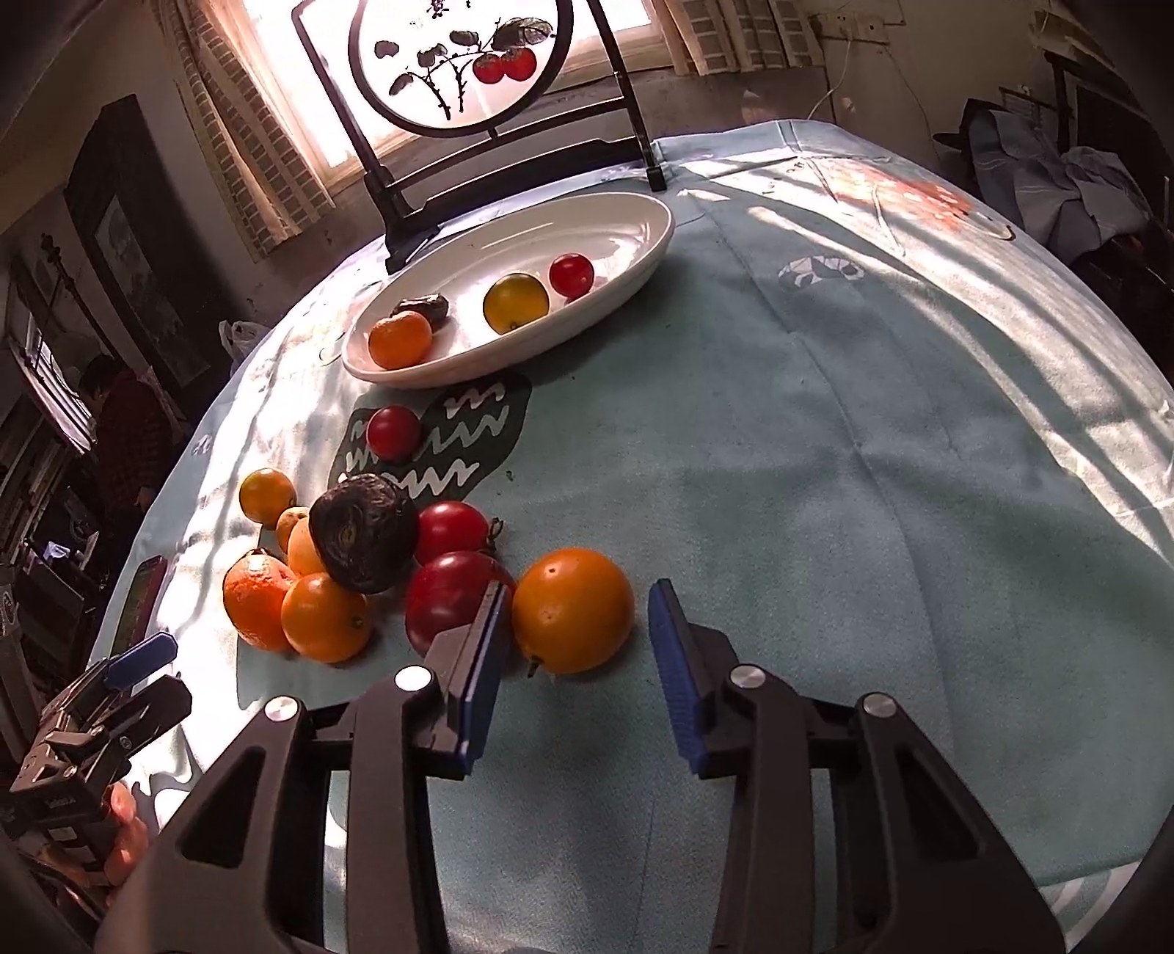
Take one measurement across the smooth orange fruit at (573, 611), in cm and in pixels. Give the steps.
Physical size ≈ 3.6 cm
Endpoints: (573, 548), (573, 673)
Size in pixels = 673 − 548 = 125 px
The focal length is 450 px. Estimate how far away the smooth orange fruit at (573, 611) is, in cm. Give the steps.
Depth = focal length × physical size ÷ size in pixels = 450 × 3.6 ÷ 125 = 13.0 cm
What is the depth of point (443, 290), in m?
0.368
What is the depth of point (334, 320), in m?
0.447
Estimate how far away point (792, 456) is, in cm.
15.7
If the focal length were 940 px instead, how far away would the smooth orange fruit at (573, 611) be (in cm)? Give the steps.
Depth = focal length × physical size ÷ size in pixels = 940 × 3.6 ÷ 125 = 27.1 cm
